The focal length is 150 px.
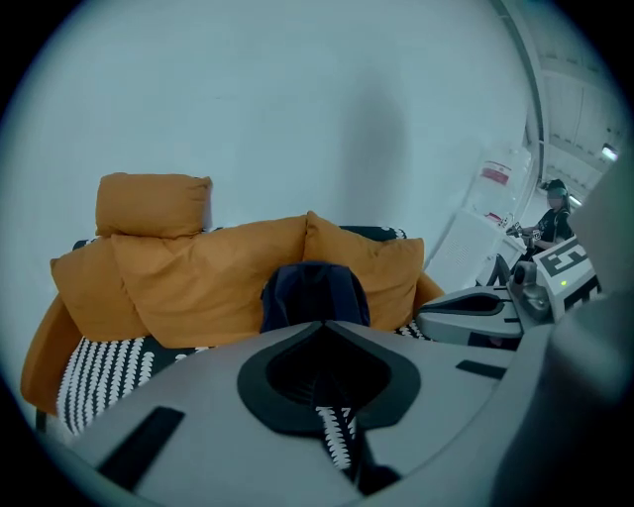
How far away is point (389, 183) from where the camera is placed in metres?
0.56

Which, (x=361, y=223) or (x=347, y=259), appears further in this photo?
(x=361, y=223)

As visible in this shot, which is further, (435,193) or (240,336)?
(435,193)

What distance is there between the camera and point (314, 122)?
1.246 feet

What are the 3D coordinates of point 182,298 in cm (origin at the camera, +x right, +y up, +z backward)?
(-34.0, -11.8, -29.5)

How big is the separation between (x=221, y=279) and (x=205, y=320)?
15.0 cm

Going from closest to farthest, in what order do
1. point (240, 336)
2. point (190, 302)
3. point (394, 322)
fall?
1. point (190, 302)
2. point (240, 336)
3. point (394, 322)

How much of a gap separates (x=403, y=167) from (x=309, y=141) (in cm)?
41.5

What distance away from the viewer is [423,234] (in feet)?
2.63

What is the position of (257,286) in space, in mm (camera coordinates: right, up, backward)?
(-154, -89, -362)

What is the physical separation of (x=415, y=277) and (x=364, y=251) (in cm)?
33.0

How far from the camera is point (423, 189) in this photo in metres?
0.63

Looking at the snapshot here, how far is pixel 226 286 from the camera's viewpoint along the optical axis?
334mm

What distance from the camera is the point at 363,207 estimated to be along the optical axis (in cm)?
59.2

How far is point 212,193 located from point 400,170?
28.28 inches

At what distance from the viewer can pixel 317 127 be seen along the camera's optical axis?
39.1 centimetres

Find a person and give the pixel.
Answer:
(554, 209)

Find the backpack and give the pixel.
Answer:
[315,292]

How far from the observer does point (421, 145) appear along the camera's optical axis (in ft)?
1.64
